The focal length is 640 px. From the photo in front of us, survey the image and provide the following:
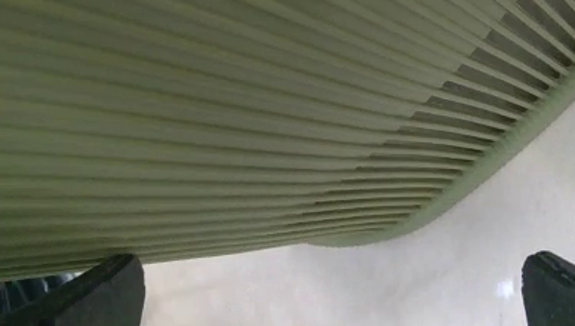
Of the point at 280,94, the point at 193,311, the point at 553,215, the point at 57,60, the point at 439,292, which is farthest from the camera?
the point at 193,311

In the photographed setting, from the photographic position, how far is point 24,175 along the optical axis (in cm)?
10.5

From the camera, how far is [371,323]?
288 millimetres

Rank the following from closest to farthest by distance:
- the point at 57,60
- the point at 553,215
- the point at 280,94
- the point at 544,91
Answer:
1. the point at 57,60
2. the point at 280,94
3. the point at 544,91
4. the point at 553,215

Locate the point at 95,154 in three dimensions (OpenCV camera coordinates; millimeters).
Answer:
(-32, -1, 110)

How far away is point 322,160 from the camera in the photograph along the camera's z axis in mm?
158

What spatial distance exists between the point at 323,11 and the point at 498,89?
0.296ft

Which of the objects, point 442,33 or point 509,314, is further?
point 509,314

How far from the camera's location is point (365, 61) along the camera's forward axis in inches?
5.34

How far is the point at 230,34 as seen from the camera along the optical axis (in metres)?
0.11

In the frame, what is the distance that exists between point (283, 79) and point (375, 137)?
4.9 cm

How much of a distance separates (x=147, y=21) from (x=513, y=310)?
0.21 m

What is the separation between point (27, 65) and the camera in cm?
9.1

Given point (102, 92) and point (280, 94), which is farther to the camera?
point (280, 94)

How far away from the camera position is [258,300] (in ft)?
1.06

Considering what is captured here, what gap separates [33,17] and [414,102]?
0.10m

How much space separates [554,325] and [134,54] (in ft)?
0.31

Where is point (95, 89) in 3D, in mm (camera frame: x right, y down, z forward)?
(-29, -11, 100)

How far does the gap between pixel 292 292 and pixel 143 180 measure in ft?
0.66

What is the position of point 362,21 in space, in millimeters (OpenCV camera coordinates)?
(15, -27, 125)

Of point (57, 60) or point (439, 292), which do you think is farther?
point (439, 292)

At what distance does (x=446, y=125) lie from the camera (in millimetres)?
184

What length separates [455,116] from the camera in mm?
182
